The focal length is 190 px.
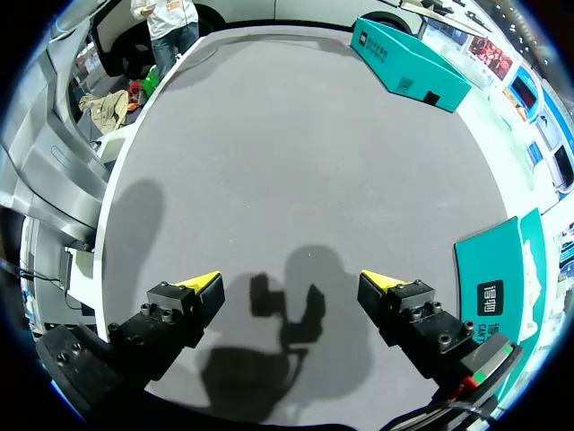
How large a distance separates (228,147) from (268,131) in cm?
7.2

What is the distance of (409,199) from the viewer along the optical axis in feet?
0.866

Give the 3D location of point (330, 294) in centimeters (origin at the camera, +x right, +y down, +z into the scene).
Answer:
(4.7, 10.6, 20.8)

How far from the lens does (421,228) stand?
0.807 ft

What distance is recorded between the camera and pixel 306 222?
242 millimetres

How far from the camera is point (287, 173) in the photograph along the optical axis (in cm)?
26.9

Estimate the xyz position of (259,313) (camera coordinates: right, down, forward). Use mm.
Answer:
(-37, 125, 196)

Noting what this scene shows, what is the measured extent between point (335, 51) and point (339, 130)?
434mm

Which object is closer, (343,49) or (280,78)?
(280,78)

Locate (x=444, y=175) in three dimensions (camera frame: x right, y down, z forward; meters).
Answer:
(0.314, -0.063, 0.292)

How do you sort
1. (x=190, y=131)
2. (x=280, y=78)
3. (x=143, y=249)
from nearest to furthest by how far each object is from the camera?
(x=143, y=249) < (x=190, y=131) < (x=280, y=78)

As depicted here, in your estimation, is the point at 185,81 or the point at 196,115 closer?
the point at 196,115

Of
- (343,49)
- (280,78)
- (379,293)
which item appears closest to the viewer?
(379,293)

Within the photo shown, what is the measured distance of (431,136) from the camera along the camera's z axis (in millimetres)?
334

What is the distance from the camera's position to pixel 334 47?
49.9 centimetres

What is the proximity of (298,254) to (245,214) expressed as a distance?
0.279ft

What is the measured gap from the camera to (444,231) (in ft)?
0.806

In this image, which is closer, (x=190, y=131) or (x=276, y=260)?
(x=276, y=260)

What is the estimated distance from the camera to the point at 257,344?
0.591 ft

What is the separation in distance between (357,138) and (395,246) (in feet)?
0.627

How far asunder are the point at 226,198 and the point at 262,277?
115 millimetres

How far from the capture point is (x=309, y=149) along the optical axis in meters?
0.288

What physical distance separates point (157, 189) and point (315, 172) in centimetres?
25.1
